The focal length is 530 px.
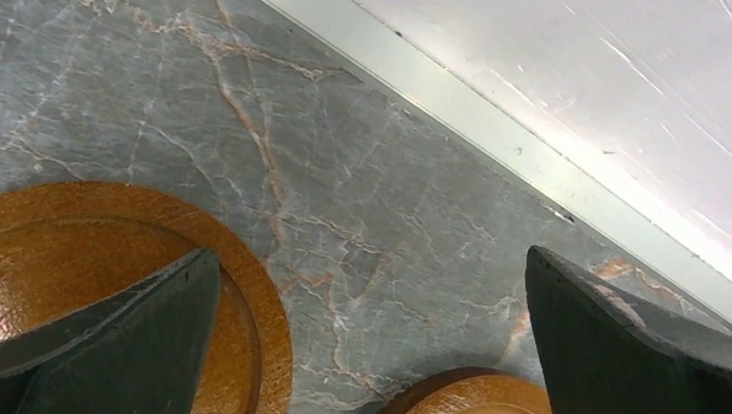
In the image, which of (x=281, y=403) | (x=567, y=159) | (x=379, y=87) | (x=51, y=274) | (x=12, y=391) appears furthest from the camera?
(x=567, y=159)

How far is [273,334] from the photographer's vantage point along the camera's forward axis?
166 millimetres

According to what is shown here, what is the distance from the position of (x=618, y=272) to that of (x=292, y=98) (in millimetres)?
162

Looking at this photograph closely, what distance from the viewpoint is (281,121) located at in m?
0.173

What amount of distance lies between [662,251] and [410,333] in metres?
0.139

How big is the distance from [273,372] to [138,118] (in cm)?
8.6

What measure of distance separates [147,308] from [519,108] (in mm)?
156

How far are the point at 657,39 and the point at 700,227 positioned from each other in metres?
0.135

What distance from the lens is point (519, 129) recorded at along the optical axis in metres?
0.211

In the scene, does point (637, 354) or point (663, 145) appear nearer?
point (637, 354)

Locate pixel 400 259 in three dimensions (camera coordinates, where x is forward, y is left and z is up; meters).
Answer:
(0.190, -0.012, -0.019)

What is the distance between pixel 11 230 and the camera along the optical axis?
5.41 inches

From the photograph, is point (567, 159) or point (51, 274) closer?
point (51, 274)

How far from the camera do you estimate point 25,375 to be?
0.070 meters

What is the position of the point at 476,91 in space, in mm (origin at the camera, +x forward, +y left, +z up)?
(204, -43, 45)

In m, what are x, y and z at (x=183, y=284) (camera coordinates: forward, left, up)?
(0.123, 0.042, -0.018)

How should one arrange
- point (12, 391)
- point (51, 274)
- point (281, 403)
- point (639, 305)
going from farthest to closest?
point (281, 403), point (51, 274), point (639, 305), point (12, 391)

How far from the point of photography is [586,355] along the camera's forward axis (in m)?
0.105

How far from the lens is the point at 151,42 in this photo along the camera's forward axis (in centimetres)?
15.7

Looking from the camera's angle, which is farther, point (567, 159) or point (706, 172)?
point (567, 159)

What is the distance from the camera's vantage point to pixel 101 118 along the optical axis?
0.152m

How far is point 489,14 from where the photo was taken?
16.7 cm

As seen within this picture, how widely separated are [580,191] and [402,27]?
4.11 inches
